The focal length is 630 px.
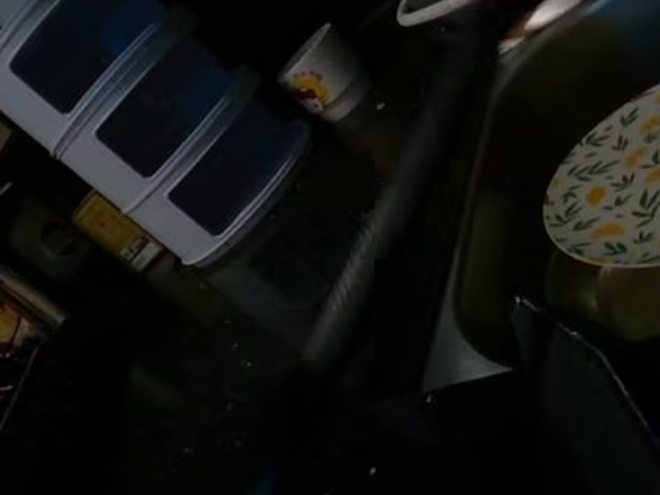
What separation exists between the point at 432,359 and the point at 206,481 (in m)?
0.16

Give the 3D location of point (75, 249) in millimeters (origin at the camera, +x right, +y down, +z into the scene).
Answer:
(-412, 2, 982)

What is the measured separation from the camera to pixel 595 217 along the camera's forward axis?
0.43 meters

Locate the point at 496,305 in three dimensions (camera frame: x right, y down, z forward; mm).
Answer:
(101, 35, 396)

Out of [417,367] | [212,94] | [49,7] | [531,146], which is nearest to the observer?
[417,367]

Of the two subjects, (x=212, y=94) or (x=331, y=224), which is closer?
(x=331, y=224)

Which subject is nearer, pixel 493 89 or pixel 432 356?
pixel 432 356

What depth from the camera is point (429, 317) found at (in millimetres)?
375

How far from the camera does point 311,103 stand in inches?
27.89

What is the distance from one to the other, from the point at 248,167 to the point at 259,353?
304mm

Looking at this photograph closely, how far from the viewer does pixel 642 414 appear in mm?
83

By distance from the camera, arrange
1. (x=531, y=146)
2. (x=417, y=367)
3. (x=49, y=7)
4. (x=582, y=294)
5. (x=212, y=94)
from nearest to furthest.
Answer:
(x=417, y=367) < (x=582, y=294) < (x=531, y=146) < (x=49, y=7) < (x=212, y=94)

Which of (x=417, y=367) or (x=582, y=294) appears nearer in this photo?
(x=417, y=367)

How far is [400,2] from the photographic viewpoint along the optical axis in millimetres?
675

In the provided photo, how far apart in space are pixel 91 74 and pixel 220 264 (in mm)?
244

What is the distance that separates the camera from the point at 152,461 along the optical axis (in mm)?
461

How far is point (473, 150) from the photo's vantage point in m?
0.49

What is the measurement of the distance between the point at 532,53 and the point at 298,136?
0.28m

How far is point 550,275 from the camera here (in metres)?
0.43

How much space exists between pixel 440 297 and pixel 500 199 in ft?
0.38

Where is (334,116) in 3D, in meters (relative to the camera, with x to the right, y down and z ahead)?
(0.004, -0.149, 0.712)

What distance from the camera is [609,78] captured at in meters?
0.51

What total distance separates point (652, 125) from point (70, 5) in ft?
1.75
